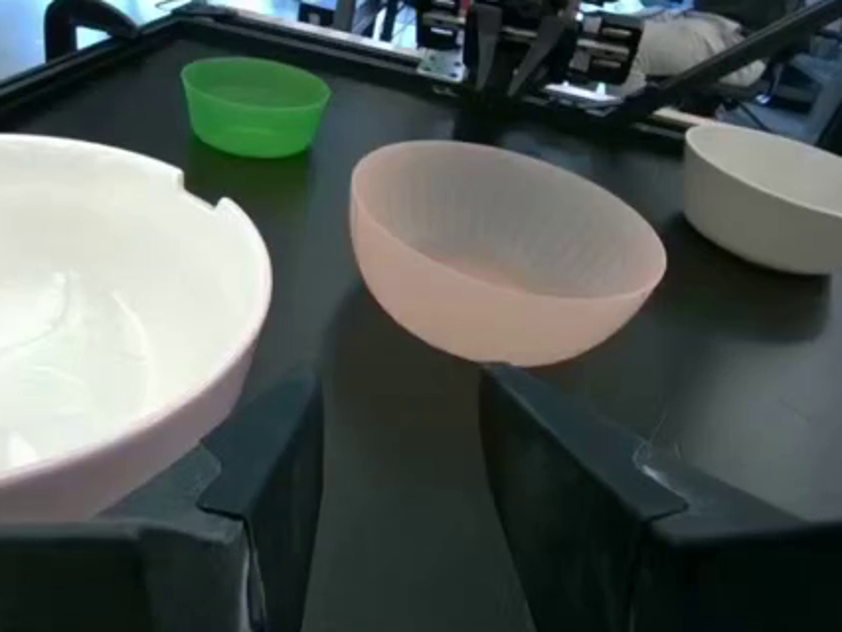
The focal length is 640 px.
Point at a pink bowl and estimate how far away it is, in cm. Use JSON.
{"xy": [508, 257], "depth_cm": 41.9}
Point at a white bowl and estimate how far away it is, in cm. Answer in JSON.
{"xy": [781, 200], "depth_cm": 45.2}
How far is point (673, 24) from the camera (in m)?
2.08
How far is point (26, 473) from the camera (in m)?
0.14
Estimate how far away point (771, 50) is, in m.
0.65
